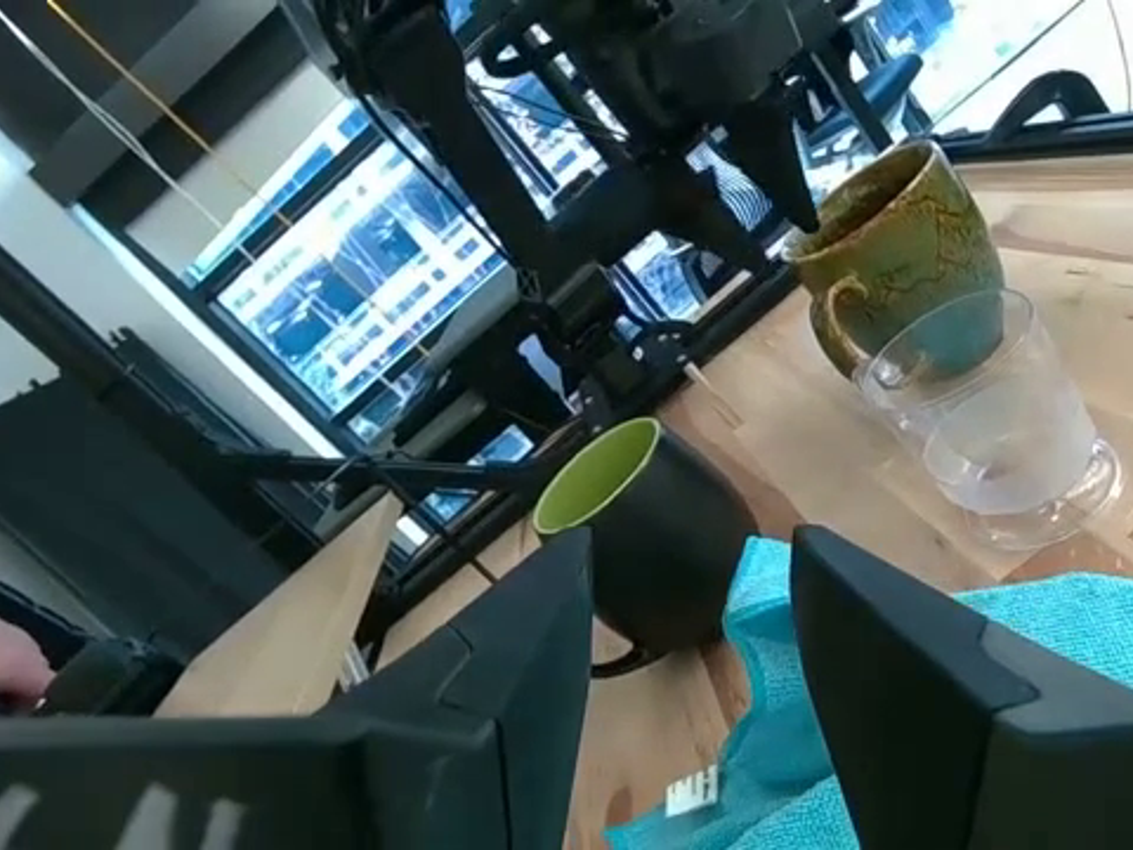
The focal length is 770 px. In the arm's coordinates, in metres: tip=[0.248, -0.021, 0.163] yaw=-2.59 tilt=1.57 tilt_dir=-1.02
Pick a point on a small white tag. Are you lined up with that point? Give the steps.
Small white tag: at (695, 789)
Spot straight below the gripper: below the image
Error right in the image ≈ -0.110 m
Error up in the image ≈ 0.153 m
Image right, in the arm's axes = (cos(yaw), sin(yaw)) = (cos(-2.59), sin(-2.59)) = (-0.852, -0.524)
Image up, in the arm's axes = (-sin(yaw), cos(yaw)) = (0.524, -0.852)
Move = error right × image right + error up × image up = -0.110 × (-0.852, -0.524) + 0.153 × (0.524, -0.852) = (0.174, -0.073) m
Target = tip + move = (0.248, -0.021) + (0.174, -0.073) = (0.422, -0.094) m
Distance to move = √(0.174² + (-0.073)²) = 0.189 m
Lined up (within 0.02 m)? 0.189 ≥ 0.02, so no
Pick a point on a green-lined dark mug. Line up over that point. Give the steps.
Green-lined dark mug: at (638, 487)
Spot straight below the gripper: below the image
Error right in the image ≈ -0.067 m
Error up in the image ≈ 0.237 m
Image right, in the arm's axes = (cos(yaw), sin(yaw)) = (cos(-2.59), sin(-2.59)) = (-0.852, -0.524)
Image up, in the arm's axes = (-sin(yaw), cos(yaw)) = (0.524, -0.852)
Move = error right × image right + error up × image up = -0.067 × (-0.852, -0.524) + 0.237 × (0.524, -0.852) = (0.181, -0.167) m
Target = tip + move = (0.248, -0.021) + (0.181, -0.167) = (0.429, -0.188) m
Distance to move = √(0.181² + (-0.167)²) = 0.246 m
Lined up before moving (within 0.02 m)? 0.246 ≥ 0.02, so no
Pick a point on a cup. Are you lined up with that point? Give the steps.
Cup: at (900, 251)
Spot straight below the gripper: below the image
Error right in the image ≈ 0.105 m
Error up in the image ≈ 0.316 m
Image right, in the arm's axes = (cos(yaw), sin(yaw)) = (cos(-2.59), sin(-2.59)) = (-0.852, -0.524)
Image up, in the arm's axes = (-sin(yaw), cos(yaw)) = (0.524, -0.852)
Move = error right × image right + error up × image up = 0.105 × (-0.852, -0.524) + 0.316 × (0.524, -0.852) = (0.076, -0.324) m
Target = tip + move = (0.248, -0.021) + (0.076, -0.324) = (0.324, -0.345) m
Distance to move = √(0.076² + (-0.324)²) = 0.333 m
Lined up (within 0.02 m)? 0.333 ≥ 0.02, so no
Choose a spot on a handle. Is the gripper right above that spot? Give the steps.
Handle: at (832, 322)
Spot straight below the gripper: below the image
Error right in the image ≈ 0.055 m
Error up in the image ≈ 0.307 m
Image right, in the arm's axes = (cos(yaw), sin(yaw)) = (cos(-2.59), sin(-2.59)) = (-0.852, -0.524)
Image up, in the arm's axes = (-sin(yaw), cos(yaw)) = (0.524, -0.852)
Move = error right × image right + error up × image up = 0.055 × (-0.852, -0.524) + 0.307 × (0.524, -0.852) = (0.114, -0.290) m
Target = tip + move = (0.248, -0.021) + (0.114, -0.290) = (0.362, -0.311) m
Distance to move = √(0.114² + (-0.290)²) = 0.312 m
Lined up (within 0.02 m)? 0.312 ≥ 0.02, so no
